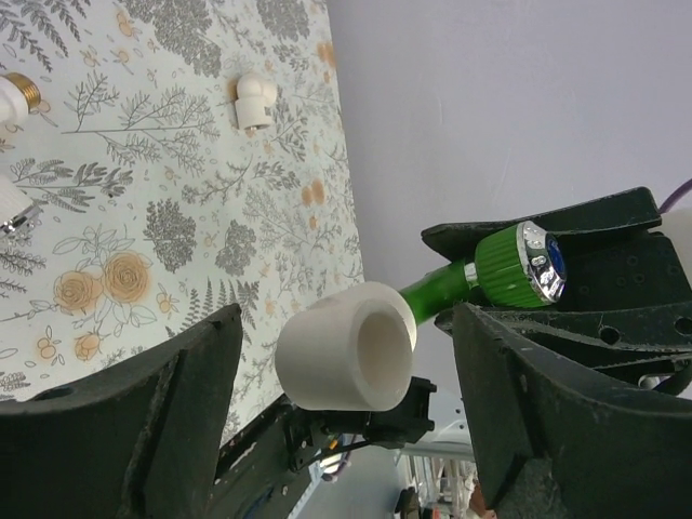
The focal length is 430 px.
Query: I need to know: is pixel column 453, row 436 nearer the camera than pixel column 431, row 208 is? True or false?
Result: True.
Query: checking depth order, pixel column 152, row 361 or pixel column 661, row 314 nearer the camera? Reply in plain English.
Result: Pretty sure it's pixel column 152, row 361.
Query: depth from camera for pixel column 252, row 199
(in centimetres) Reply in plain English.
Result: Roughly 48.2 centimeters from the viewpoint.
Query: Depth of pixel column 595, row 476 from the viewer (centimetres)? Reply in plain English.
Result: About 6.3 centimeters from the camera.
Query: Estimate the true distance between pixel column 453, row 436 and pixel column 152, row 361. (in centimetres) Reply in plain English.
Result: Roughly 50.6 centimeters in a straight line.
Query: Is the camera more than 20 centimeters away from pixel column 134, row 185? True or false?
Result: True.
